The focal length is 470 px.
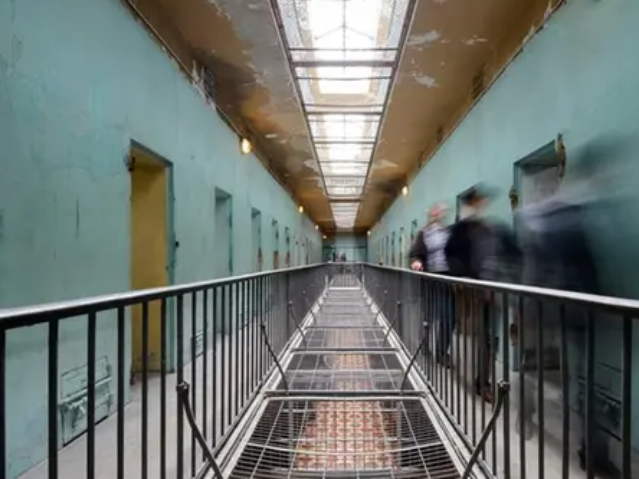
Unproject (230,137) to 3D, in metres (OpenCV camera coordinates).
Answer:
(-1.52, -1.77, 8.20)

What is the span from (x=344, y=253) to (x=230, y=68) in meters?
32.1

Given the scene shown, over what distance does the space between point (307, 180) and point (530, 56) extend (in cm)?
1172

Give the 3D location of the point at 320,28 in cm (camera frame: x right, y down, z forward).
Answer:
(2, -259, 574)

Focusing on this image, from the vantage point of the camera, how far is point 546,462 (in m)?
2.70

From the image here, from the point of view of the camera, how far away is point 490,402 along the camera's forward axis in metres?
3.78

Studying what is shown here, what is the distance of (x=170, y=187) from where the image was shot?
534 centimetres

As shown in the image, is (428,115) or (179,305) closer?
(179,305)

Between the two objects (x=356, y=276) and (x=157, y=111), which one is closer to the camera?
(x=157, y=111)

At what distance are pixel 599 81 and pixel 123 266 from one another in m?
4.15

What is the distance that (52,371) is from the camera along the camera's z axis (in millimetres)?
1379

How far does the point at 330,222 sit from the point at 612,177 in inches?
1090

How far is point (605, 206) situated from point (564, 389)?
2.21m

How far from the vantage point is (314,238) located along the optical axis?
1089 inches

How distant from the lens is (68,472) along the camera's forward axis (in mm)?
2864

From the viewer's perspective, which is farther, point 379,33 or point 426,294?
point 379,33

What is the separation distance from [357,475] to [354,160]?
1074cm

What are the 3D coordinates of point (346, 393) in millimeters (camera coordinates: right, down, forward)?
(232, 1304, 3911)

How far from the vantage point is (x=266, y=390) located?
13.4 feet

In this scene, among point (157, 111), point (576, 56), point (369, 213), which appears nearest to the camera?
point (576, 56)

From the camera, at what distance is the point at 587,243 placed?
10.3 feet

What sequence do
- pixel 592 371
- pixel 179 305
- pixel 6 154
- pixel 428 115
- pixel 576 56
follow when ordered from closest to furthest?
pixel 592 371, pixel 179 305, pixel 6 154, pixel 576 56, pixel 428 115

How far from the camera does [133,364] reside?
516 centimetres
